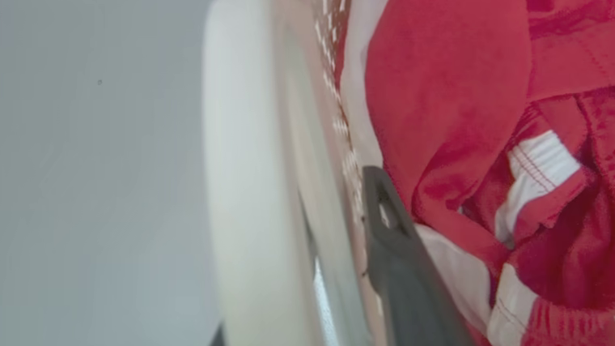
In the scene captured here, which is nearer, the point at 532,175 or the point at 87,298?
the point at 532,175

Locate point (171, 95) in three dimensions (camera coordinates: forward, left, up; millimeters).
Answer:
(176, 58, 34)

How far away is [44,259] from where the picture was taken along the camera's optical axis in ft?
0.59

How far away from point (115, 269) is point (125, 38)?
0.10 meters

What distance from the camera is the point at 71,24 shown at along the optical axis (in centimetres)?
17.6

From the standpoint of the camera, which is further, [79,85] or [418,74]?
[79,85]

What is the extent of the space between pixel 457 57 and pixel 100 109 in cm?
14.7

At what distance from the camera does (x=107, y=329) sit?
18.5 cm

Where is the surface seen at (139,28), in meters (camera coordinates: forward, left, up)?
(0.173, 0.072, 0.062)

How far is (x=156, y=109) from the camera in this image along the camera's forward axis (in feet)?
0.58

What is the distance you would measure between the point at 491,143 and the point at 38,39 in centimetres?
19.2

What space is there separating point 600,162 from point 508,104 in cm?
4.6

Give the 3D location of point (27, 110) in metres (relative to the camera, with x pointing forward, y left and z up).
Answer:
(0.180, 0.121, 0.027)

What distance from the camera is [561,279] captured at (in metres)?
0.14

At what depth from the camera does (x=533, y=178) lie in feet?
0.43

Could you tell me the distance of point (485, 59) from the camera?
0.403ft

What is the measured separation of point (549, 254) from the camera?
13.6 centimetres

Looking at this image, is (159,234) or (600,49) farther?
(159,234)

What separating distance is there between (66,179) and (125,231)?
0.03 metres

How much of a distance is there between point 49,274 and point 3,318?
29 mm

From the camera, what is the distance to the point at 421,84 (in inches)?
4.97
